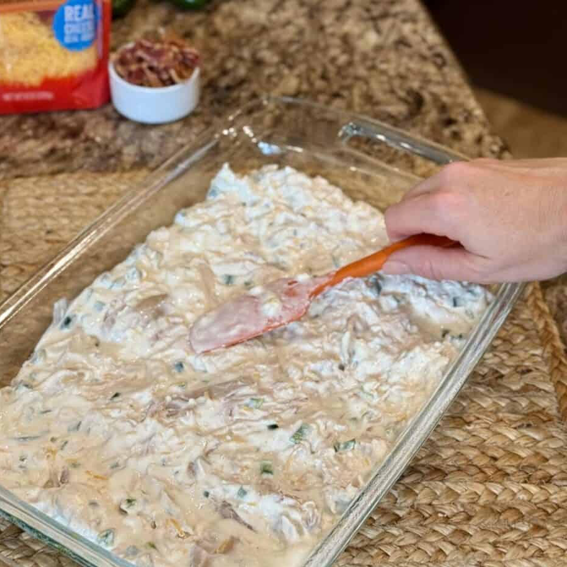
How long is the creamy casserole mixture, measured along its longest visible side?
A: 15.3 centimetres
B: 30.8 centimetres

B

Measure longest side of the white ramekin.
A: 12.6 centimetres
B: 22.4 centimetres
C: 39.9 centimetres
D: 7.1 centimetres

D

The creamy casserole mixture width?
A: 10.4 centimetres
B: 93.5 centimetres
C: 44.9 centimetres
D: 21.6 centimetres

D

